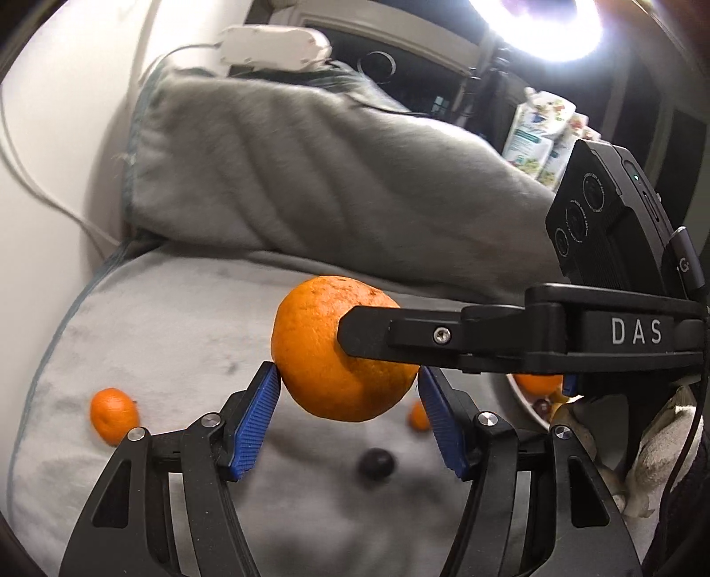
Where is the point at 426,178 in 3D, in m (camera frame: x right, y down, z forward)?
(0.074, -0.114, 0.242)

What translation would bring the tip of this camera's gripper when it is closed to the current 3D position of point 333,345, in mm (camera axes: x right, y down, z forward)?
(-6, -15, -25)

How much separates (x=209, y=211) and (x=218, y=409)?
0.19 metres

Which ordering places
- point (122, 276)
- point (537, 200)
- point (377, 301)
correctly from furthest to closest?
point (537, 200)
point (122, 276)
point (377, 301)

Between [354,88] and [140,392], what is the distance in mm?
314

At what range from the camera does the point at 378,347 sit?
0.300ft

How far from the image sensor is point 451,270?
0.32 m

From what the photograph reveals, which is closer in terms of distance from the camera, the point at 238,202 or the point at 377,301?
the point at 377,301

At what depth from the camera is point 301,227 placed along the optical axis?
0.910 feet

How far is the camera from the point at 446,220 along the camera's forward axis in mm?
272

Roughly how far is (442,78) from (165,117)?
1.04 metres

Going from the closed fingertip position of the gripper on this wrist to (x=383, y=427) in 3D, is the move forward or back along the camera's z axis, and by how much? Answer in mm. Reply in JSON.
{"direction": "forward", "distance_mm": 58}

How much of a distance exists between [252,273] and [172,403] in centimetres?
16.3

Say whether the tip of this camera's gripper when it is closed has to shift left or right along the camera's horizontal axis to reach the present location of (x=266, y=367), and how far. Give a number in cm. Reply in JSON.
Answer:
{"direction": "left", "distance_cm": 3.6}

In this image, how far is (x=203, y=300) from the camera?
0.23 meters

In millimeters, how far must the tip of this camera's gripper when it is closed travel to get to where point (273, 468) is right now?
90

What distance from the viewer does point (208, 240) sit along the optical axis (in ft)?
0.85

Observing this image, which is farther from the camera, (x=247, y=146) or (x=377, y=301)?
(x=247, y=146)

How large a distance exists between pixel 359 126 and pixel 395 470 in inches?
11.02

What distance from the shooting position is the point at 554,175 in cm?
42.1

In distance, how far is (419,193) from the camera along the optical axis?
0.25 m

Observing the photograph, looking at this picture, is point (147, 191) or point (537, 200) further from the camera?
point (537, 200)

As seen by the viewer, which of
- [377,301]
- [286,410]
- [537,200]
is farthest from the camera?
[537,200]

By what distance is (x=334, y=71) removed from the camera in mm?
203

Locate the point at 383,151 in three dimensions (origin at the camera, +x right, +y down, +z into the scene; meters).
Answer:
(0.030, -0.132, 0.225)

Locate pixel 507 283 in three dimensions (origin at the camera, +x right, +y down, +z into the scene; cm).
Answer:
(22.6, -1.7, 34.5)

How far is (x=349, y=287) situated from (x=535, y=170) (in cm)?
53.2
